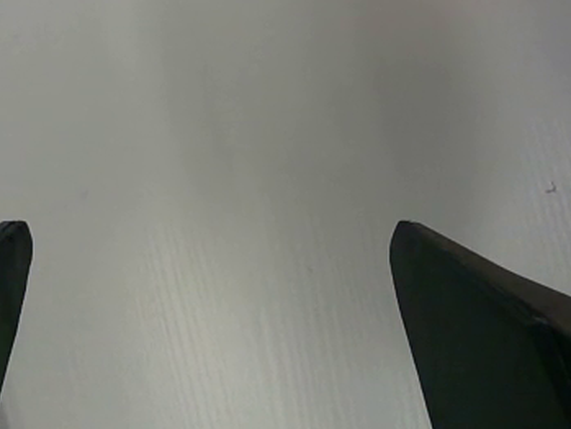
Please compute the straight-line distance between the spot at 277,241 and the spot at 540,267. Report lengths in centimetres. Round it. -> Around 12cm, point to point.
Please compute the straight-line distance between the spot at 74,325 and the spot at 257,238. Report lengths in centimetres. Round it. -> Around 12cm, point to point.
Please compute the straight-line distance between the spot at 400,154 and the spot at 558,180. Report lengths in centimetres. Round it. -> Around 7cm, point to point.
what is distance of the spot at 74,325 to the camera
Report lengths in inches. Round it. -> Approximately 14in.
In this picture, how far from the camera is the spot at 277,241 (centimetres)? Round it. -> 33cm or so.
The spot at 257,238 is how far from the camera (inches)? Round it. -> Roughly 13in from the viewpoint.
